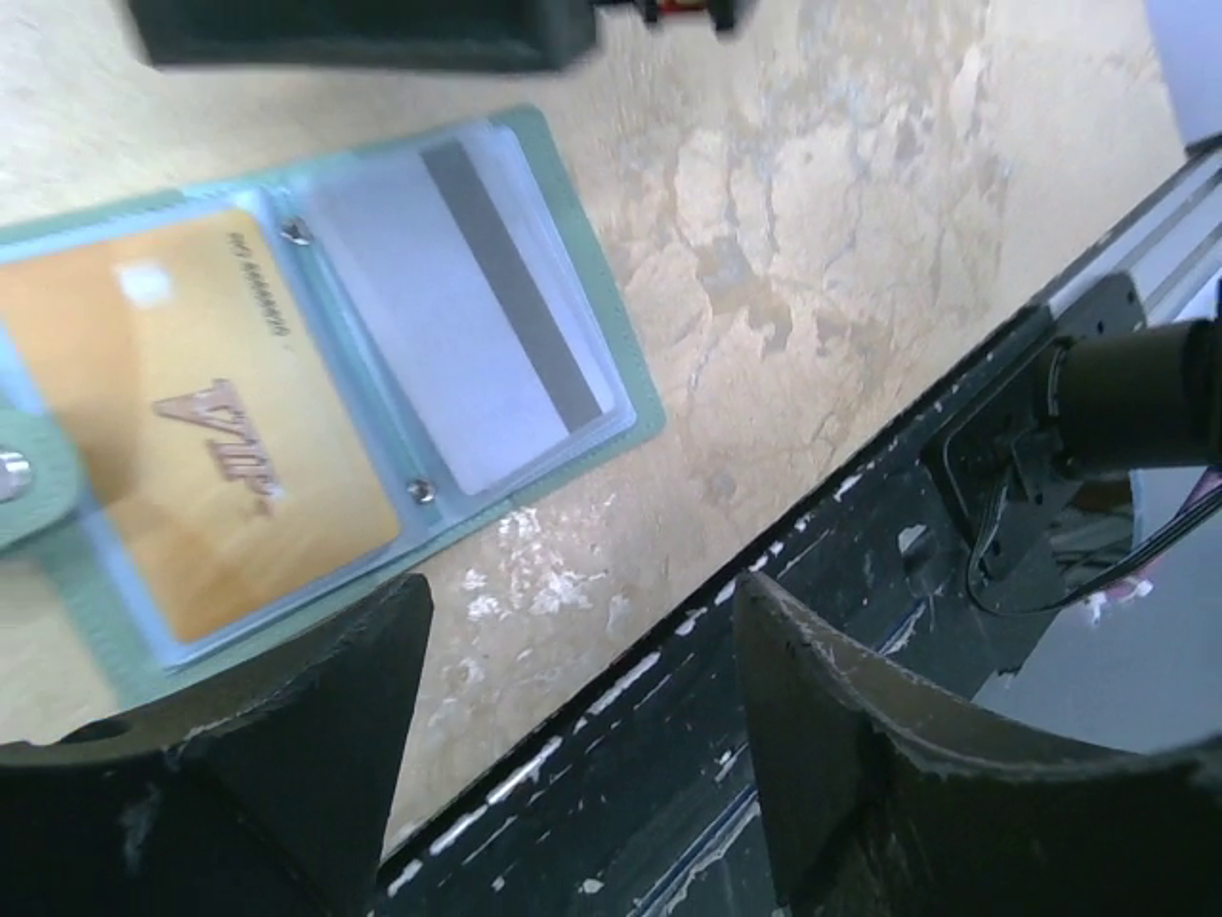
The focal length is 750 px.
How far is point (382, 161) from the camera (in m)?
0.196
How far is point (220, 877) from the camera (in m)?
0.067
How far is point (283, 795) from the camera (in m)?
0.080
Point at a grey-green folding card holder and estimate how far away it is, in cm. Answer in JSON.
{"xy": [440, 256], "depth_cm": 20.3}
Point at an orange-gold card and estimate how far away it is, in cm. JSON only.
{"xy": [163, 339], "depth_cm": 16.8}
